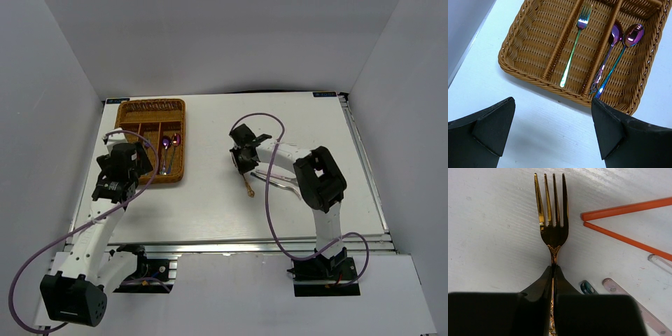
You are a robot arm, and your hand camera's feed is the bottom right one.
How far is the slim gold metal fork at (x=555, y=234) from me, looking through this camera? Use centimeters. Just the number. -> 12.6
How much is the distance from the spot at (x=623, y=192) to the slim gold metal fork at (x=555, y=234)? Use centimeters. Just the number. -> 6.7
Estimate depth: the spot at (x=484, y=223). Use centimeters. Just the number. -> 13.1
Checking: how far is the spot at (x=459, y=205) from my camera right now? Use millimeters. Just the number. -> 124
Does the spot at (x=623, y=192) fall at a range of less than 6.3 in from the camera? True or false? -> true
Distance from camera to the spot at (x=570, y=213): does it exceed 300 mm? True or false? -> false
